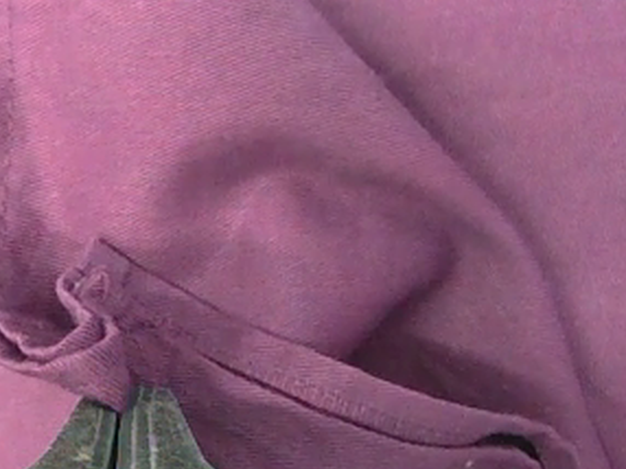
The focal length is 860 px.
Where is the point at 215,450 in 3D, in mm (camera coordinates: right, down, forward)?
(-18, 41, 159)

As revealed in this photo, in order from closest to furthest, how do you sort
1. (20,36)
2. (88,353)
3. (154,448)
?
(154,448)
(88,353)
(20,36)

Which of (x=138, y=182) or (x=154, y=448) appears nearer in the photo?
(x=154, y=448)

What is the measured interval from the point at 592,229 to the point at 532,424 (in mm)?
40

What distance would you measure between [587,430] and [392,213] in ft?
0.20

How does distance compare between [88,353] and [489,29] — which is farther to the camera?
[489,29]

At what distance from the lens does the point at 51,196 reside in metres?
0.17

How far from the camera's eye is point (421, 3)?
0.589ft

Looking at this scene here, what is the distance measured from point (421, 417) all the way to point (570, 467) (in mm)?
38

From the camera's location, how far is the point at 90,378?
14.4cm

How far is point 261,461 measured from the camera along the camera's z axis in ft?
0.53

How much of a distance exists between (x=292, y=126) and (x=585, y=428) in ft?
0.28

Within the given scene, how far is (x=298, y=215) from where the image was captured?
6.50 inches

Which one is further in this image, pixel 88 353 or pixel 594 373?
pixel 594 373

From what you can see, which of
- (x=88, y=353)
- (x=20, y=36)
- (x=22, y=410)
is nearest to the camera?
(x=88, y=353)

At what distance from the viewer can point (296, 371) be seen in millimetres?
158

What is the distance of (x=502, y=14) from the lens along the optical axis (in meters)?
0.18

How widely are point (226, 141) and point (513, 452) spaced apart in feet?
0.27

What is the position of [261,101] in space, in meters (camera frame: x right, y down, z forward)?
(-0.010, -0.024, 0.159)

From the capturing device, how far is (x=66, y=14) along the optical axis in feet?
0.55

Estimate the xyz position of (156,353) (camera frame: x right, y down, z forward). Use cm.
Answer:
(-2.9, 2.2, 15.7)

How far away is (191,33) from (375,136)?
0.04 metres

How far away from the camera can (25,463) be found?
198mm
